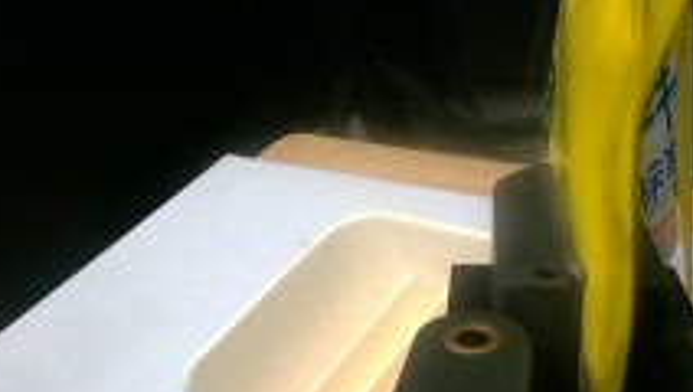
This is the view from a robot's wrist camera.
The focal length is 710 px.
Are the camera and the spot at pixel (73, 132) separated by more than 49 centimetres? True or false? True
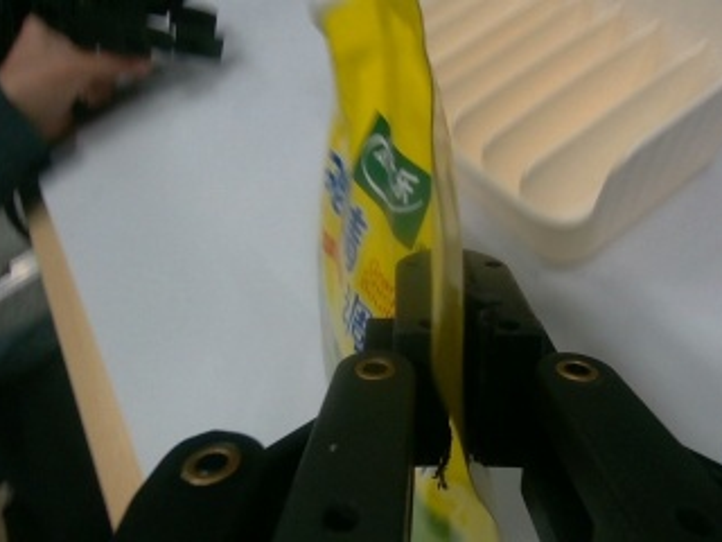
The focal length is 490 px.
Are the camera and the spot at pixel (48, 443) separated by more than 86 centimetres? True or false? False
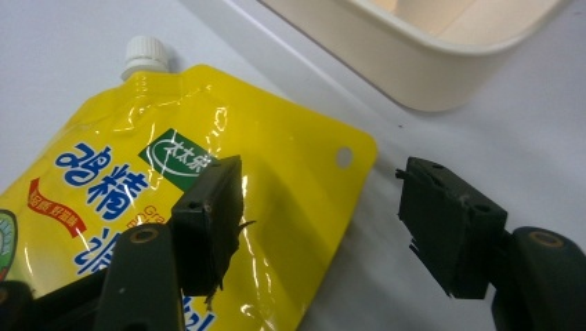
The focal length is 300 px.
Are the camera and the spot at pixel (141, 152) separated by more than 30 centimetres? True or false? False
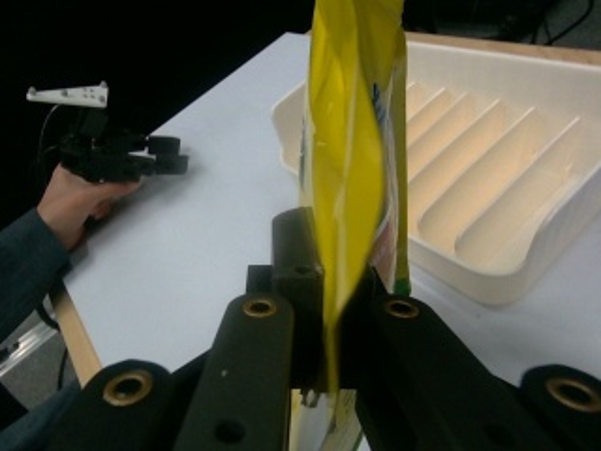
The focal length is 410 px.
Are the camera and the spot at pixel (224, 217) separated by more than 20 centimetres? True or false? True
